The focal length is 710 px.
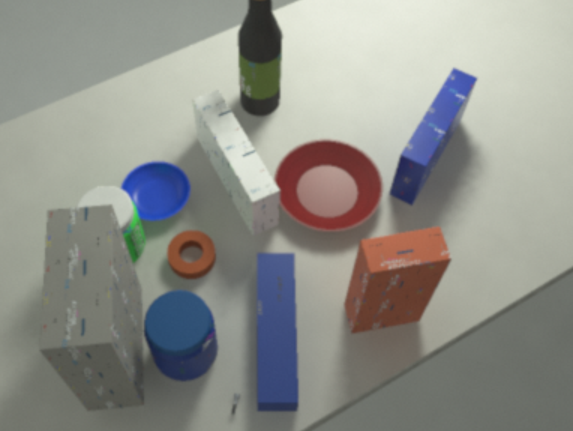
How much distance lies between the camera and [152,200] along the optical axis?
970mm

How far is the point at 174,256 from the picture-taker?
2.996ft

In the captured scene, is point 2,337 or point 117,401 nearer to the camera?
point 117,401

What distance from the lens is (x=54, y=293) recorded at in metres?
0.673

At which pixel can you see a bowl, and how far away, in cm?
(156, 189), 97.9 cm

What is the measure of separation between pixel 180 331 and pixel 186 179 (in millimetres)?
261

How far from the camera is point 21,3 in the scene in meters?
2.164

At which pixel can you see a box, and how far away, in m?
(395, 278), 0.761 m

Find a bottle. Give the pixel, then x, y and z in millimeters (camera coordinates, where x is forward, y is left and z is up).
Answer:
[260,50], at (932, 35, 217)

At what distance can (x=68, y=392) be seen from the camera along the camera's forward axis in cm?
84.1

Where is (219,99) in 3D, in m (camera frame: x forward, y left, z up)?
(0.954, 0.090, 0.156)

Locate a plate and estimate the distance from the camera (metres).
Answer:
(329, 185), 0.992 metres

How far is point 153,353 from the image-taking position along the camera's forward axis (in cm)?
79.2

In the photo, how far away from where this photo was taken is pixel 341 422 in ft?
5.140

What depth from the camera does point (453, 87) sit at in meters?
0.965

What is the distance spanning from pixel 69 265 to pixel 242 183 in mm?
269

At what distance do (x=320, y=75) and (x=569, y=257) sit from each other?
0.444 m

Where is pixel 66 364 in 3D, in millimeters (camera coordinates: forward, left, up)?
(685, 213, -143)

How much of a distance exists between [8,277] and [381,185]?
507 millimetres
